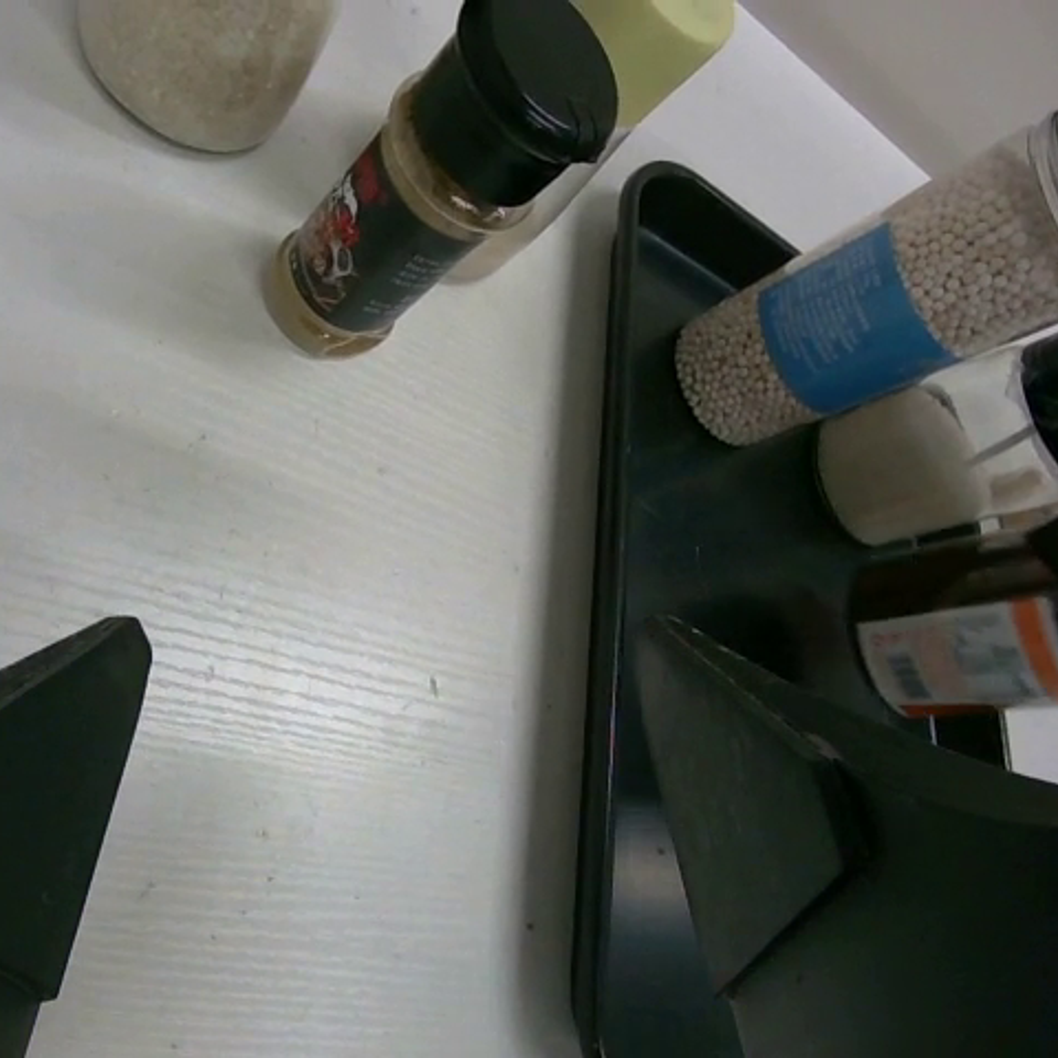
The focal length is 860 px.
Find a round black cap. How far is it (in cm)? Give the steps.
Pixel: (514, 100)
Opposite edges: (413, 102), (616, 102)
Span in the image = 616 - 413 = 203 px
Physical span ≈ 4.3 cm
Depth = focal length · physical span / span in the image = 860 · 4.3 / 203 = 18.2 cm
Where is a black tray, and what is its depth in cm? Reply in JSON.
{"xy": [721, 538], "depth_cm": 33.6}
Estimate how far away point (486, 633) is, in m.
0.261
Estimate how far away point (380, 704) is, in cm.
23.5
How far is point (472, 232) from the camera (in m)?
0.201
